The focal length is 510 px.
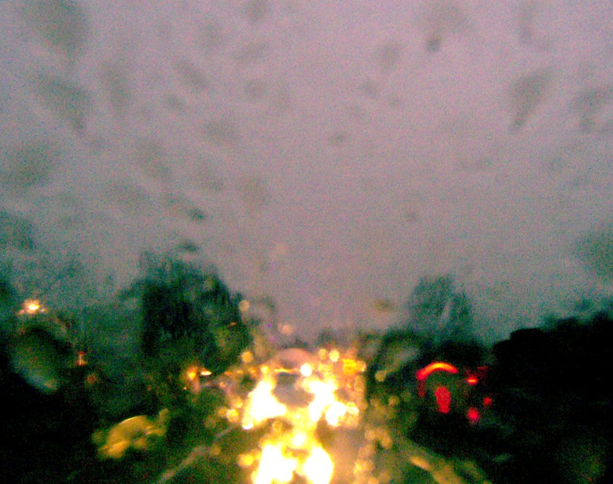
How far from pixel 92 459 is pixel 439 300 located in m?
7.44

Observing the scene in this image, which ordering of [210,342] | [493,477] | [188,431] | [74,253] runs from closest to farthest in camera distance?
[493,477] < [188,431] < [74,253] < [210,342]

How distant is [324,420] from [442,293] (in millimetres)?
4112

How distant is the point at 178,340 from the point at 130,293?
9.80 ft

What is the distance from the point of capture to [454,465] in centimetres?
708

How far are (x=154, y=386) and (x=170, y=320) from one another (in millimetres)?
6895

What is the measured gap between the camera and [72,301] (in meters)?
15.7

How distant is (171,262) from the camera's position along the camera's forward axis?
2432cm

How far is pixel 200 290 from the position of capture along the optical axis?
22239 mm

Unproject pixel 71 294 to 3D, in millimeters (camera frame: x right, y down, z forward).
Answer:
(-8264, 1839, 18205)

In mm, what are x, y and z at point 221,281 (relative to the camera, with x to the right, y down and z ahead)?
(-3868, 1775, 23728)

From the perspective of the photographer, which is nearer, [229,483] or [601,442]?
[229,483]

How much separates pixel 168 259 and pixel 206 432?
1263 cm

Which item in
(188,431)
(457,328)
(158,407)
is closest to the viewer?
(457,328)

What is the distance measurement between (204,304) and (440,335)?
13895 mm

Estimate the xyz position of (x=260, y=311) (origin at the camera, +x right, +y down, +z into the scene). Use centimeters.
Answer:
(-322, 474, 3593)

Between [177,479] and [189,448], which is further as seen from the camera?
[189,448]

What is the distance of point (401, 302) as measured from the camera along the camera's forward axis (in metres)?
11.1

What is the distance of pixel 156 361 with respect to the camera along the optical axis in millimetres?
14940

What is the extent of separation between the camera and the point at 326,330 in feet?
193

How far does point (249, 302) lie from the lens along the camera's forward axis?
35.7 meters

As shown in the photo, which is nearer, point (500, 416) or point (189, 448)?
point (189, 448)

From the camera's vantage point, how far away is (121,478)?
7786mm
